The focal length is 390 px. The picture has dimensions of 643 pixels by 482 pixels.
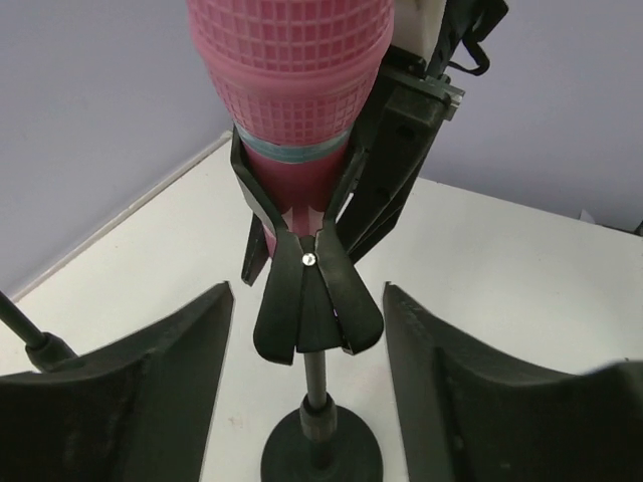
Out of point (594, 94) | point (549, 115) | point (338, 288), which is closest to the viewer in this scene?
point (338, 288)

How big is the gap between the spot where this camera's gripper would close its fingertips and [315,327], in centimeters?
3.4

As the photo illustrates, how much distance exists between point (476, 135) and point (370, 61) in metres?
0.586

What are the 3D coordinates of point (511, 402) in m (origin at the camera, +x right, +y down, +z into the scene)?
(0.021, 0.018, 0.045)

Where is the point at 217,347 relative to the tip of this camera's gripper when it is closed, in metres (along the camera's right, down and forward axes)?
(-0.026, 0.012, -0.030)

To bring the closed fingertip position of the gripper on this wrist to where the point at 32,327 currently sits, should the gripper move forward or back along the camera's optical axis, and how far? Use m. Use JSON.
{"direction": "forward", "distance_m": 0.128}

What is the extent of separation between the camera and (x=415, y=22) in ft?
0.460

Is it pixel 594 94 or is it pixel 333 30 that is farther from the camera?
pixel 594 94

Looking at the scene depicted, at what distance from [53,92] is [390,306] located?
22.10 inches

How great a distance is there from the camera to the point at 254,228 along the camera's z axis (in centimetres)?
20.0

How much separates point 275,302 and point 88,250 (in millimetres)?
559

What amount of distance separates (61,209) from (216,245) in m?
0.222

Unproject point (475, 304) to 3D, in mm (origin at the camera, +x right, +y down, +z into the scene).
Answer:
(185, 72, 479)

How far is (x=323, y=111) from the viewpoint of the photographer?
10.3 centimetres

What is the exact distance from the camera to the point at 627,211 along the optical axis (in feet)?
1.923

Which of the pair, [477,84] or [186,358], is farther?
[477,84]

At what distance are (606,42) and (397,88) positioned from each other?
1.607 feet

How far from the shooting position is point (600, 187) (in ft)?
1.909

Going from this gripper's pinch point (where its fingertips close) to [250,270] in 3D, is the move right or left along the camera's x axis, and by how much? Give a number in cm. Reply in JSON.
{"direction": "left", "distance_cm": 3.3}

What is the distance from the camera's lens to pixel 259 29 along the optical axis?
0.270ft

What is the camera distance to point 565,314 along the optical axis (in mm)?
463

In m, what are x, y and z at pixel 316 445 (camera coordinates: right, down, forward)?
(-0.005, 0.144, 0.282)

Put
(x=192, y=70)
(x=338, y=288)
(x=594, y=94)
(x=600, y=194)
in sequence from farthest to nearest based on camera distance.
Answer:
1. (x=192, y=70)
2. (x=600, y=194)
3. (x=594, y=94)
4. (x=338, y=288)

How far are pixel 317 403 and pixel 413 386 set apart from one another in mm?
163

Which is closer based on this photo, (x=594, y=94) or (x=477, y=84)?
(x=594, y=94)

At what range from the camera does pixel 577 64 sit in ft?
1.642

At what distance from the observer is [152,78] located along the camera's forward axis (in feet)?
2.013
